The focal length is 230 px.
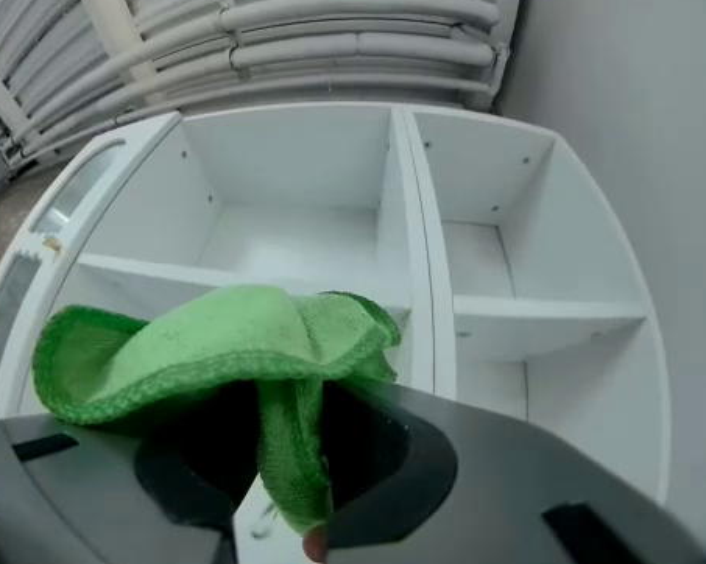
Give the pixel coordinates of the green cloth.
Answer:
[214, 343]

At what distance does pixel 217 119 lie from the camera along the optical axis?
12.22 inches

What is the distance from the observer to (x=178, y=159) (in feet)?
1.08

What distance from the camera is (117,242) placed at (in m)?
0.23

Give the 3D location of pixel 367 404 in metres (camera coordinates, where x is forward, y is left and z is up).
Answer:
(0.082, -0.006, -0.044)

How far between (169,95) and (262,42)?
59.7cm

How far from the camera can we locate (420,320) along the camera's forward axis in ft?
0.55

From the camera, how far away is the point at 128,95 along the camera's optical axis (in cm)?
60.4

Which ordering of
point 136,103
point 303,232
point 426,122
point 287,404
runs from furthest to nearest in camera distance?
1. point 136,103
2. point 303,232
3. point 426,122
4. point 287,404

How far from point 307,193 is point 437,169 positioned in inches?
10.37

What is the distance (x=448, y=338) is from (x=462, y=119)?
33.2 cm

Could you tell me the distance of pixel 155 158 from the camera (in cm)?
27.1

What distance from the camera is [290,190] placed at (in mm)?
467

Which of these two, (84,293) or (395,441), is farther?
(84,293)

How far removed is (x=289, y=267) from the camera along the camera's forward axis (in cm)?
45.1

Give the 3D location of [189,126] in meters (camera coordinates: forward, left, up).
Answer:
(0.314, 0.297, 0.292)

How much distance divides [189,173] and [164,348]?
469 millimetres

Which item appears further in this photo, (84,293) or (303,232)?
(303,232)
